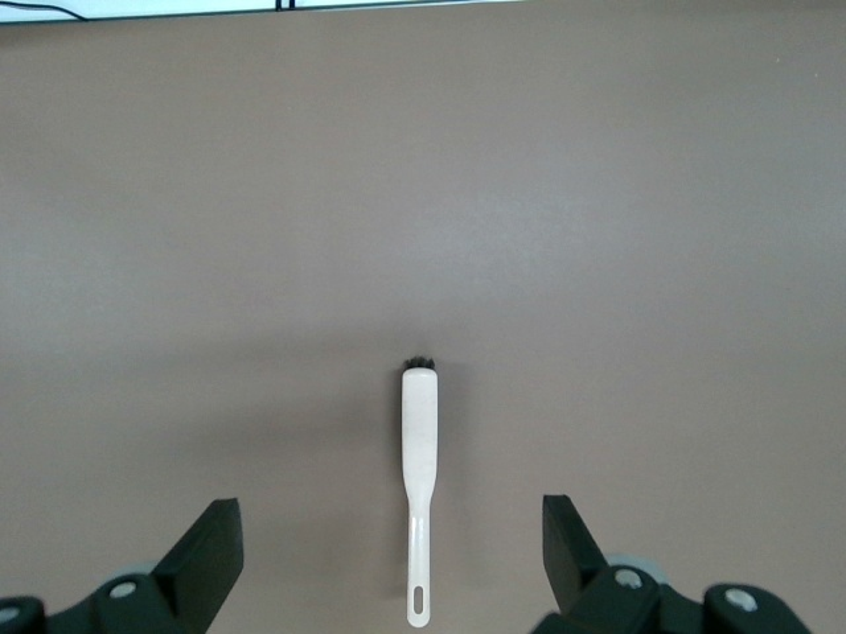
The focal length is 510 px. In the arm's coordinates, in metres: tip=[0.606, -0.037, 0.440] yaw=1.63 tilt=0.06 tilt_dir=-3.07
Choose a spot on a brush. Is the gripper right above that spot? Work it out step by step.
Brush: pixel (418, 377)
Where the gripper would land: (414, 348)
Offset right in the image ≈ 0.004 m
Offset up in the image ≈ -0.026 m
Image right, in the arm's axes = (cos(yaw), sin(yaw)) = (cos(1.63), sin(1.63)) = (-0.059, 0.998)
Image up, in the arm's axes = (-sin(yaw), cos(yaw)) = (-0.998, -0.059)
Move = offset right * image right + offset up * image up = 0.004 * (-0.059, 0.998) + (-0.026) * (-0.998, -0.059) = (0.026, 0.006) m
Target = tip + move = (0.606, -0.037) + (0.026, 0.006) = (0.632, -0.031) m
Distance to move = sqrt(0.026^2 + 0.006^2) = 0.027 m
Lined up (within 0.02 m)? 0.027 >= 0.02, so no
